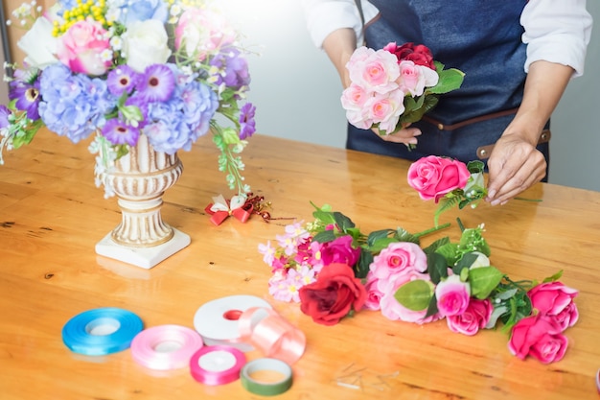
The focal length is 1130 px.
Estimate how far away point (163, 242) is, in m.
1.609
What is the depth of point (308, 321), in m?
1.449
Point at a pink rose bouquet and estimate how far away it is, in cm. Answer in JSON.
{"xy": [417, 278], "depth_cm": 142.1}
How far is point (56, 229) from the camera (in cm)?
167.2
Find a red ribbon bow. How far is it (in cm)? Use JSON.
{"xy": [229, 209], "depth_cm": 172.6}
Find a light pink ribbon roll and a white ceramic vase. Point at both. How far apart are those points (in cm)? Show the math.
Light pink ribbon roll: at (165, 346), depth ≈ 138.9 cm
White ceramic vase: at (142, 207), depth ≈ 158.4 cm
Offset across the image ≈ 17.9 cm
Depth offset = 158.4 − 138.9 = 19.5 cm
Distance = √(offset across the image² + depth offset²) = √(17.9² + 19.5²) = 26.5 cm
